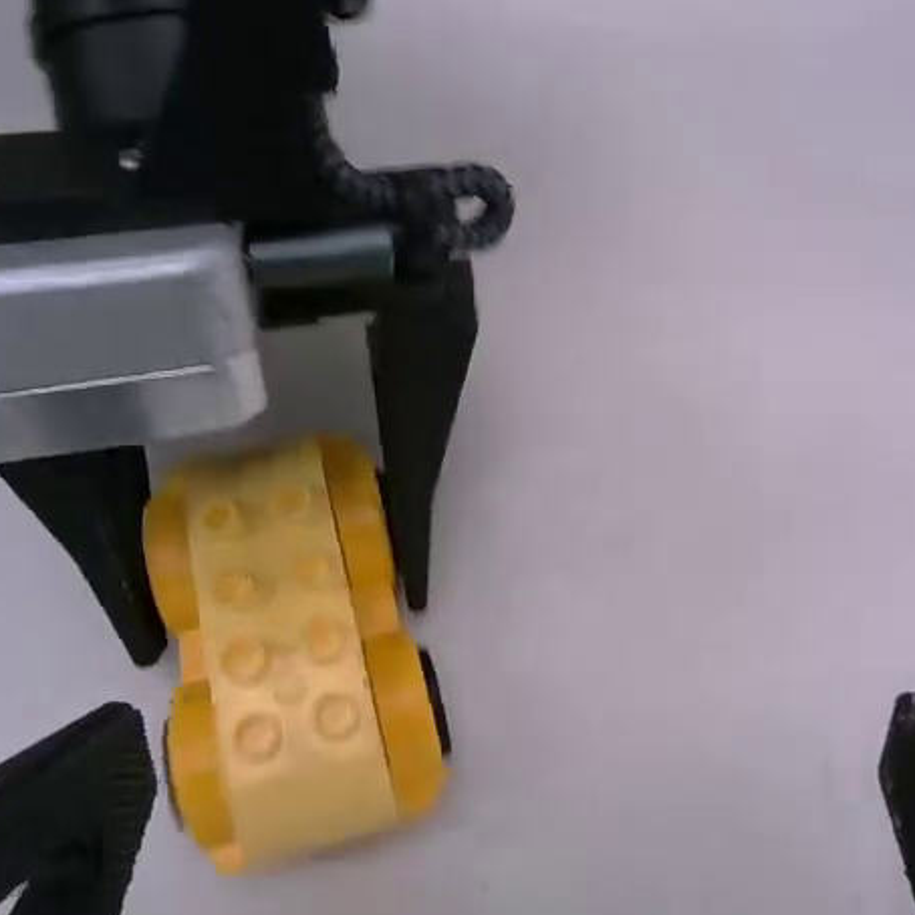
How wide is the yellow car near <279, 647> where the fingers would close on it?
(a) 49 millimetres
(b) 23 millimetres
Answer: a
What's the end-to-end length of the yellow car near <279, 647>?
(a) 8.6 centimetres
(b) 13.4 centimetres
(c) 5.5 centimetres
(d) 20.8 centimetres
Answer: a
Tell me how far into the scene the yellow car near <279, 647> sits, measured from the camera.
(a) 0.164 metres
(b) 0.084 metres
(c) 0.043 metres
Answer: a
